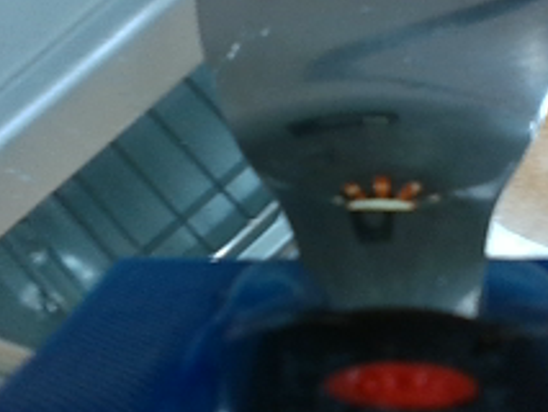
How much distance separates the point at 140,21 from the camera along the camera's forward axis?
7.01 inches

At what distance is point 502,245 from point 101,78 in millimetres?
272

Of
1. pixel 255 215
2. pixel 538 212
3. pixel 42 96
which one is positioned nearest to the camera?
pixel 42 96

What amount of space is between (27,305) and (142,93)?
0.11 m

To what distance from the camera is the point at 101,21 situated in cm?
17.7

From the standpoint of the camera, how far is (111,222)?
0.940ft

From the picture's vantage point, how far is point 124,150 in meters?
0.29

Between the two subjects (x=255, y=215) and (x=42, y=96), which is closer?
(x=42, y=96)

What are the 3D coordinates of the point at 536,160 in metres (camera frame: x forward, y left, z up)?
(0.405, -0.137, 0.023)

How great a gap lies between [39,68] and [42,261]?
0.416 ft

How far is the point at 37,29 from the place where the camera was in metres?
0.18

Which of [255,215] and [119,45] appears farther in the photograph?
[255,215]

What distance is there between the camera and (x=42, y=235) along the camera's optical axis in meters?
0.29

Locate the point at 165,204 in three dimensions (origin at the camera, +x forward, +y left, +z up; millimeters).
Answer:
(284, 39, 1)

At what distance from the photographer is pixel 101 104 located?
0.604 feet

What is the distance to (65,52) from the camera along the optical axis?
17.6 cm

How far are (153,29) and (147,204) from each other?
0.374ft

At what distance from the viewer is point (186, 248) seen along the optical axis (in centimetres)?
28.0

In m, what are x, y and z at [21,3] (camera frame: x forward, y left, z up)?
(0.178, 0.056, 0.045)

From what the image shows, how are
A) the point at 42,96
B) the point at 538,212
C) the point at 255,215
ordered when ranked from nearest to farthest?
1. the point at 42,96
2. the point at 255,215
3. the point at 538,212

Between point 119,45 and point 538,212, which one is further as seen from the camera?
point 538,212

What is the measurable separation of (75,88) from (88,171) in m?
0.12

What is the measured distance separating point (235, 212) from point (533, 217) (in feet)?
0.62
